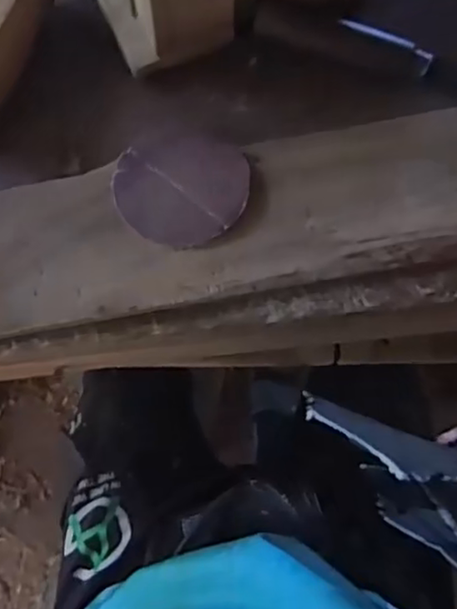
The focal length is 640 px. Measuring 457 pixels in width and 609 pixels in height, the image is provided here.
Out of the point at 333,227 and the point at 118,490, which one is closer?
the point at 333,227

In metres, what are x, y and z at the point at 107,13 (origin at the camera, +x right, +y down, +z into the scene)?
(-0.094, -0.227, 0.468)

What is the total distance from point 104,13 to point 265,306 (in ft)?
0.86

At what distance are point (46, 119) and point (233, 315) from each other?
20.4cm

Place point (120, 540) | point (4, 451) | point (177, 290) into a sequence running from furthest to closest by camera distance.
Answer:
point (4, 451) → point (120, 540) → point (177, 290)

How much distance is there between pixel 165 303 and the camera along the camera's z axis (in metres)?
0.41

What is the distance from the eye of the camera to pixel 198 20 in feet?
1.42

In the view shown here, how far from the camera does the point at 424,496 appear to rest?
33.1 centimetres

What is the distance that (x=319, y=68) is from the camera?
1.549ft

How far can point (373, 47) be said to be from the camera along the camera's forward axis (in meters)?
0.46

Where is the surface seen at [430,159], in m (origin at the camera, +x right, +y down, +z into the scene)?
(0.136, -0.099, 0.435)

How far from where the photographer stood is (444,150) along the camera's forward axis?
1.431 feet

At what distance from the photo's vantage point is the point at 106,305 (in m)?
0.41

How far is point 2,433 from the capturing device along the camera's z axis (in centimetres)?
112.2

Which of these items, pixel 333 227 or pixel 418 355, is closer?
pixel 333 227

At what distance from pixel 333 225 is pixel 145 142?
0.14m

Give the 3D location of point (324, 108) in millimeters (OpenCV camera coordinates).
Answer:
(71, -147, 468)

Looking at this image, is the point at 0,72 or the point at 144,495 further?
the point at 144,495

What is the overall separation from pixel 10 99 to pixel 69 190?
9.9 cm

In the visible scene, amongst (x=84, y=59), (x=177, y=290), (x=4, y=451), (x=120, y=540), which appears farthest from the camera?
(x=4, y=451)

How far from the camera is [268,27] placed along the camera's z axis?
1.542 ft

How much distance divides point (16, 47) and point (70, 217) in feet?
0.47

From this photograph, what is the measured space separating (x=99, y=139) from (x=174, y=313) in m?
0.15
